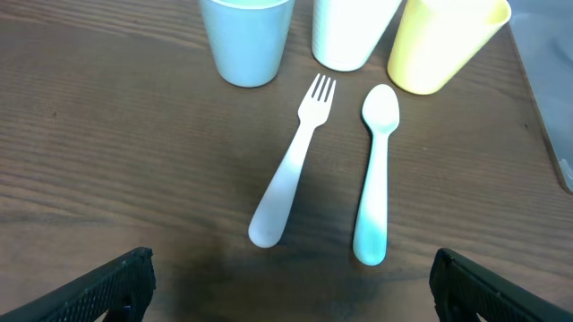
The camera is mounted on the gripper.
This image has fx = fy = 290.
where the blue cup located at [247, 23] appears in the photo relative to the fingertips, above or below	above
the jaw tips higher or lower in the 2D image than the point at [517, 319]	higher
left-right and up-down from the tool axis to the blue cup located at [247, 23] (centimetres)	left: 2.7 and up: 7.0
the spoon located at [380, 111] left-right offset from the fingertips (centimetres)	right: 8.1
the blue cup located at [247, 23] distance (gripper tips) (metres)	0.165
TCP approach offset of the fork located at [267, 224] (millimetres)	85
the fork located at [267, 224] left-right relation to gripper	left
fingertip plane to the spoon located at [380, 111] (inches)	6.9
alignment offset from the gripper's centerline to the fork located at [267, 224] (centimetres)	left: 1.3 and down: 5.1
